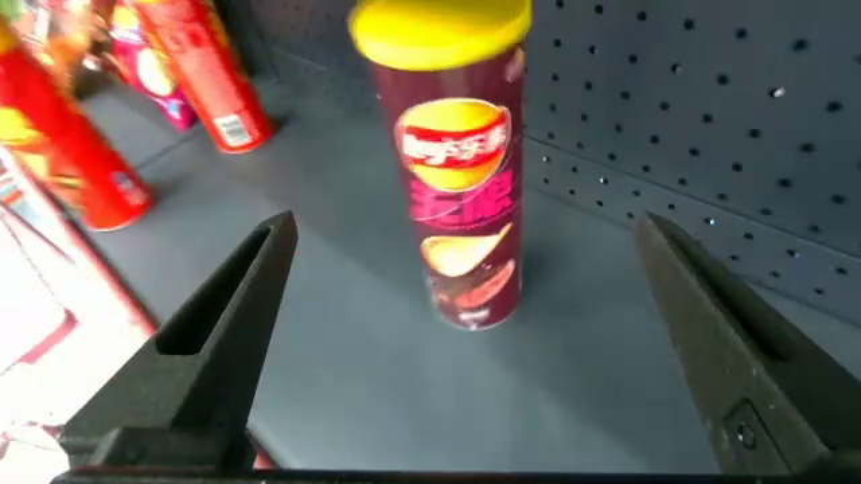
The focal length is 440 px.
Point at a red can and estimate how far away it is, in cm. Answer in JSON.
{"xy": [183, 27], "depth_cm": 38.4}
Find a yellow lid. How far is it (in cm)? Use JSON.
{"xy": [413, 34], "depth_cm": 15.8}
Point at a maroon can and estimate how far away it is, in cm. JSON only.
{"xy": [452, 105], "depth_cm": 16.7}
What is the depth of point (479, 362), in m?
0.295
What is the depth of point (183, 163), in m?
0.491
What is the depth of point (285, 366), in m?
0.310
